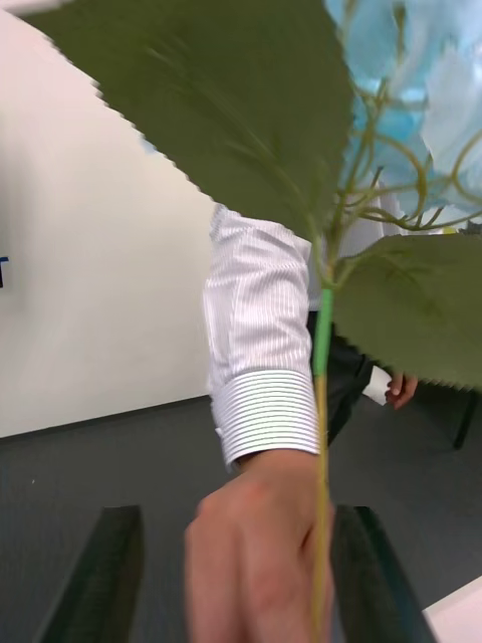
(1) Estimate depth: the point at (187, 338). Tell me briefly.
Solution: 193 centimeters from the camera.
(2) Estimate depth: the point at (94, 331). Tell me briefly.
Solution: 171 centimeters from the camera.
(3) Estimate depth: the point at (81, 527). Tell me briefly.
Solution: 136 centimeters from the camera.
(4) Estimate depth: the point at (61, 76). Tell me briefly.
Solution: 129 centimeters from the camera.
